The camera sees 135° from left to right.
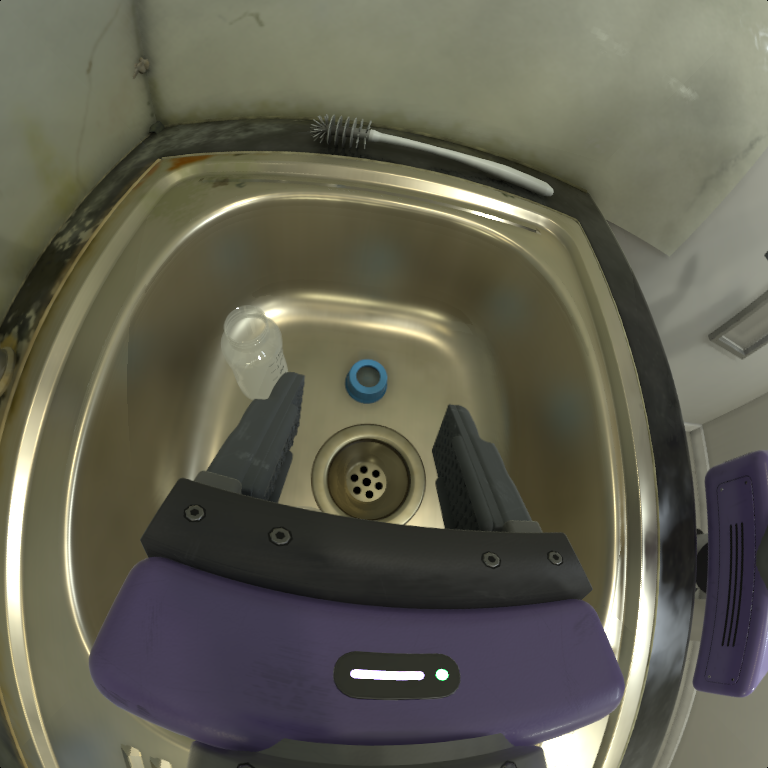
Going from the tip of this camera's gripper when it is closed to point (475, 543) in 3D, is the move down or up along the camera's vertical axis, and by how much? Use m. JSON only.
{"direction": "down", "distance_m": 0.020}

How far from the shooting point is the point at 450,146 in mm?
332

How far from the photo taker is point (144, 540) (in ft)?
0.141

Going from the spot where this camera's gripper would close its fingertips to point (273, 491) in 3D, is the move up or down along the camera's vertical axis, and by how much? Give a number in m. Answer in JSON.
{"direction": "down", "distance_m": 0.023}

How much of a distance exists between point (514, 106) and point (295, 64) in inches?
10.61

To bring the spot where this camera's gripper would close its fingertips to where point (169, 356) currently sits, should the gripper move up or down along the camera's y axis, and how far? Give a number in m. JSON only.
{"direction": "up", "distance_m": 0.039}

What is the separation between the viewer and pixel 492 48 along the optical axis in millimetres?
211

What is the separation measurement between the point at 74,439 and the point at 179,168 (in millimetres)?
281

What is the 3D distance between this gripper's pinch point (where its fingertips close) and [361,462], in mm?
208

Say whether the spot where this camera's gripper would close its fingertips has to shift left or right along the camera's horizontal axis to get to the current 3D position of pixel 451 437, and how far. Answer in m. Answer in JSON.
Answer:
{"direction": "right", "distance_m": 0.034}

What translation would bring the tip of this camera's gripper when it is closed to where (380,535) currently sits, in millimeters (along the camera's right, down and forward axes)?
(5, 16, -92)

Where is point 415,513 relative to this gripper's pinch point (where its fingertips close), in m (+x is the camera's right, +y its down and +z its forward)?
(0.037, 0.115, 0.156)

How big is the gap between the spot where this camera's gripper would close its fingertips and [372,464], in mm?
209

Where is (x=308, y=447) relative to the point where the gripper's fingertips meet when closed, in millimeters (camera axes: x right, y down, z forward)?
(-70, 49, 166)

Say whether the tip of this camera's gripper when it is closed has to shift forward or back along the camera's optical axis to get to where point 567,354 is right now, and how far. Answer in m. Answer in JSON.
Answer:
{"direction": "forward", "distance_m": 0.107}

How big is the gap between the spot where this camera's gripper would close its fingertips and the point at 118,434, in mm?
192

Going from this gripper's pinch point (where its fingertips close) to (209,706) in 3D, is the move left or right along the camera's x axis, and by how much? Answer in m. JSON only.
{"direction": "left", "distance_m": 0.017}

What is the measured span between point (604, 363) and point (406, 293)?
8.98 inches

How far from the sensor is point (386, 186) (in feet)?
0.915

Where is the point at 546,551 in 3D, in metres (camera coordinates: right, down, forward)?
(0.038, 0.039, 0.063)
